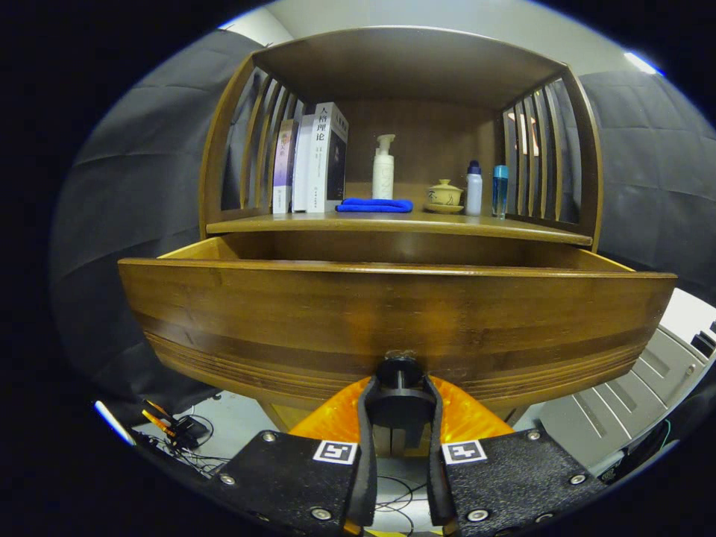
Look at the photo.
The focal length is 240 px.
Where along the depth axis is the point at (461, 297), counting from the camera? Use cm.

11.9

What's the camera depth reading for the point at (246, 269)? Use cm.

13.4

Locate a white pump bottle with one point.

(383, 168)

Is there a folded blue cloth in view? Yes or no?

yes

